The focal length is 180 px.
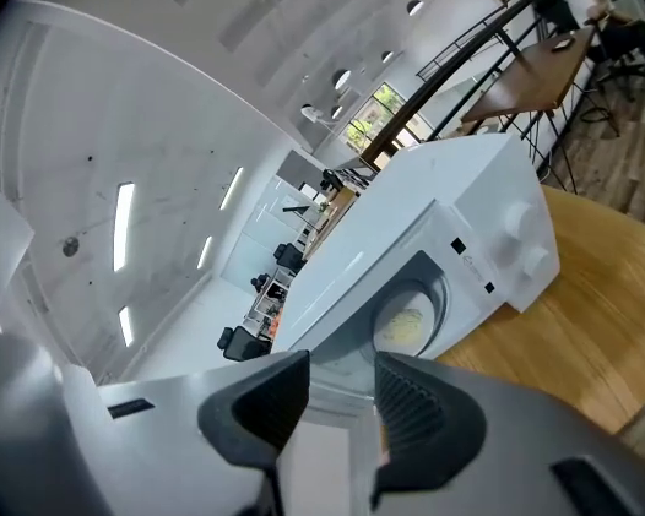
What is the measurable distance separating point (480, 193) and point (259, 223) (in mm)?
5369

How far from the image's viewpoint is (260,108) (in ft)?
5.619

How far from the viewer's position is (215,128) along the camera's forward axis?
8.974 feet

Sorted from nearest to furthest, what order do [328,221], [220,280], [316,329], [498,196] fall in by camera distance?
1. [498,196]
2. [316,329]
3. [328,221]
4. [220,280]

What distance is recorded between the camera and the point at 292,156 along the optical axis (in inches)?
180.94

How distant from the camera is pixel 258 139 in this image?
3.908 m

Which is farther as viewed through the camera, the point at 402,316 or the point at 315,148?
the point at 315,148

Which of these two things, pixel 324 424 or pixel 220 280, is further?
pixel 220 280

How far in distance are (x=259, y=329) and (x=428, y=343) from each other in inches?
214.31

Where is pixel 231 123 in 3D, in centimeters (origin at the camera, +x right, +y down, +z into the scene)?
(-178.1, -256.3, 296.1)

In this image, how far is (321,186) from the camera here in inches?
195.69

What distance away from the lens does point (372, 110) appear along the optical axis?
4364mm

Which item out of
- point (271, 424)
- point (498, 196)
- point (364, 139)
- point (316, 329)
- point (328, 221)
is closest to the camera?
point (271, 424)

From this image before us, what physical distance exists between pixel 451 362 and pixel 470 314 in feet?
0.329

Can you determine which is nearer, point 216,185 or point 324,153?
point 216,185

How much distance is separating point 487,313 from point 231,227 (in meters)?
5.555

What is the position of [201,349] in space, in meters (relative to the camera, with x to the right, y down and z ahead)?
(-3.118, 2.292, 4.026)

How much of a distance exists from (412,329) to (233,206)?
5310 millimetres

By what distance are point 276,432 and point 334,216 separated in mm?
2053

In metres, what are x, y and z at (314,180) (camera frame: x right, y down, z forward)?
(-0.239, -2.121, 4.909)

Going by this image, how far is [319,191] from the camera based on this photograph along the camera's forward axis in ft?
16.447

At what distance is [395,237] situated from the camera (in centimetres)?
17.9

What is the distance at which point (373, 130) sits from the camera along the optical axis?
4573 mm
